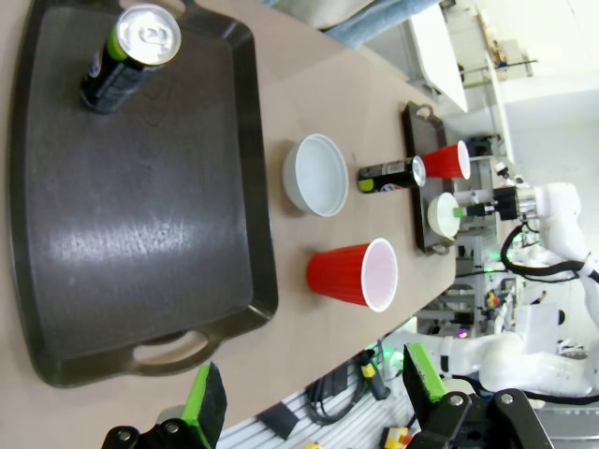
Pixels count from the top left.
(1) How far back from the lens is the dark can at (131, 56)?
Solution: 19.3 centimetres
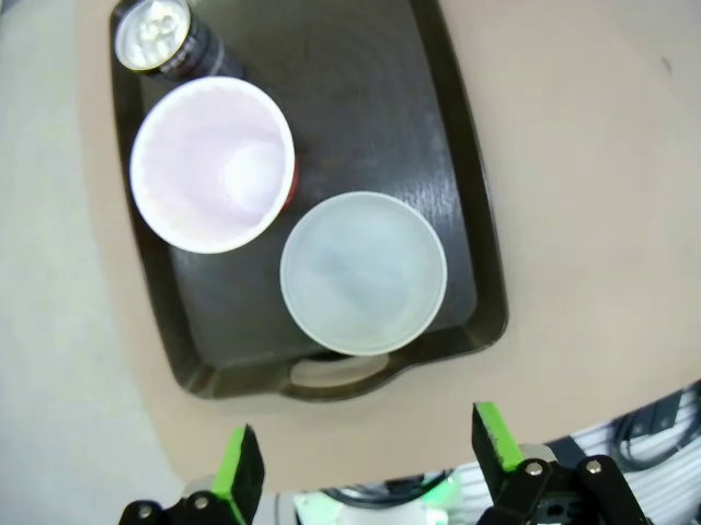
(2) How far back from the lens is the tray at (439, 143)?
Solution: 29.6 centimetres
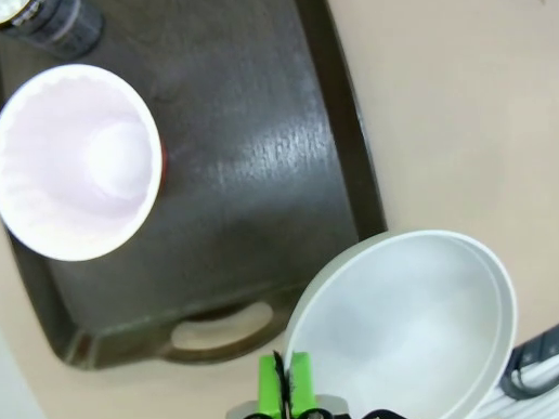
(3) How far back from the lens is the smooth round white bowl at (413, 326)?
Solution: 16.8 centimetres
